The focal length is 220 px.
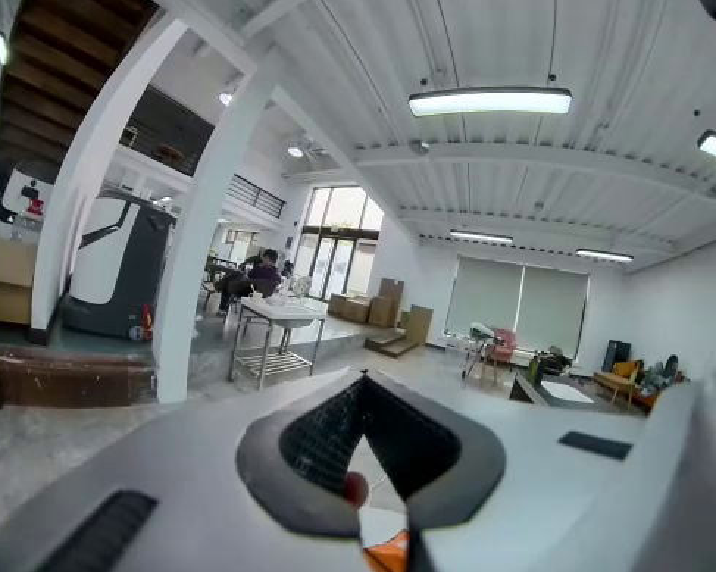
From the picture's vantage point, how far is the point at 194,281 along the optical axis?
128.8 centimetres

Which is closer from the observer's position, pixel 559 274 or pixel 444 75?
pixel 444 75

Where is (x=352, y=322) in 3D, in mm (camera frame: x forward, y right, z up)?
(5077, -136, -849)

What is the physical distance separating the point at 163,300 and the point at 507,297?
229.74 inches

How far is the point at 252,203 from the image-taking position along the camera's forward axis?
572.6cm

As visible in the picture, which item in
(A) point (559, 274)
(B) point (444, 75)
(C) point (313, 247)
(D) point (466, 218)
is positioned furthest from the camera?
(C) point (313, 247)

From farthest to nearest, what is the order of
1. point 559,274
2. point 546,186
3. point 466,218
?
point 559,274 > point 466,218 > point 546,186

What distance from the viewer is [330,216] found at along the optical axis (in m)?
5.844

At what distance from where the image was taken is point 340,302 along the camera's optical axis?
18.329 feet

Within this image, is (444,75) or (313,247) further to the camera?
(313,247)

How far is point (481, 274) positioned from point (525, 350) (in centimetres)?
210.7

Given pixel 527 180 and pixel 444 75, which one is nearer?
pixel 444 75

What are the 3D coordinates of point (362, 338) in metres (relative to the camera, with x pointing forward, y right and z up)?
(4.163, 0.082, -1.006)

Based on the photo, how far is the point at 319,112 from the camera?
184.3 centimetres

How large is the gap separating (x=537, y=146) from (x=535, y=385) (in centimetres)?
215.8

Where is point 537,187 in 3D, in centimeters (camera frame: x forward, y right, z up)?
(224.6, 236.8, 124.8)

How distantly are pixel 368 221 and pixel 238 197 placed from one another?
11.971 feet

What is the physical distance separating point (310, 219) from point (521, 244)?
17.894 feet

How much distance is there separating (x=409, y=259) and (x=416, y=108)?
162.55 inches

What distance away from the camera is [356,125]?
2117 mm

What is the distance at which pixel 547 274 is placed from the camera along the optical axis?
4.212 m

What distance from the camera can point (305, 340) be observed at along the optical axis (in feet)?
9.036

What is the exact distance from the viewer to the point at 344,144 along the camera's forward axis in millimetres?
2333
